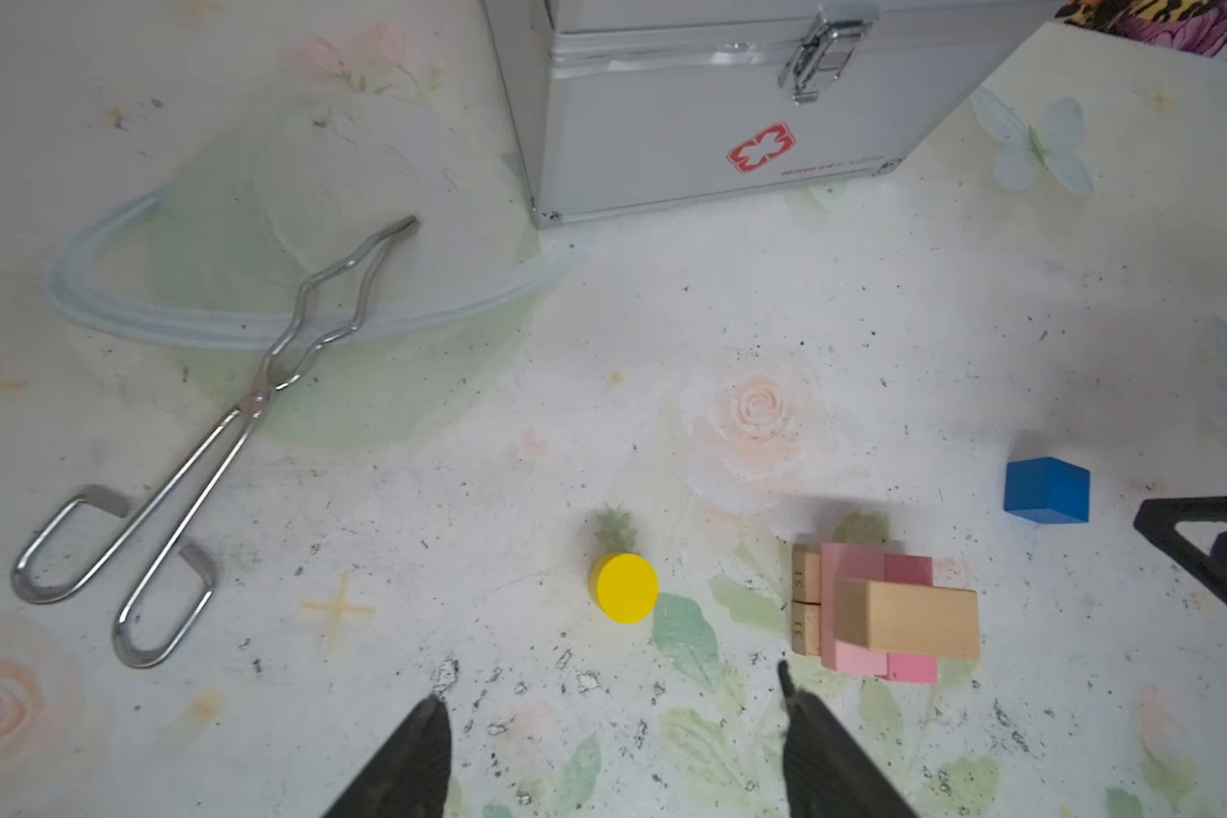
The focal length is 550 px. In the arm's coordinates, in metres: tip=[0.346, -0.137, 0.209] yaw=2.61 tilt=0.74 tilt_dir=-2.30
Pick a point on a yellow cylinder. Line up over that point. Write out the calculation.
Yellow cylinder: pixel (626, 587)
Where the gripper would land: (545, 627)
Offset right in the picture ≈ 0.035 m
Offset up in the picture ≈ 0.019 m
Picture right, in the arm's axes = (cos(yaw), sin(yaw)) = (cos(2.61), sin(2.61)) = (-0.862, 0.507)
Picture up, in the arm's axes = (-sin(yaw), cos(yaw)) = (-0.507, -0.862)
Move = offset right × picture right + offset up × picture up = 0.035 × (-0.862, 0.507) + 0.019 × (-0.507, -0.862) = (-0.040, 0.001) m
New position = tip + move = (0.346, -0.137) + (-0.040, 0.001) = (0.306, -0.136) m
Distance to move = √((-0.040)² + 0.001²) = 0.040 m
Already lined up (within 0.02 m)? 0.040 ≥ 0.02, so no
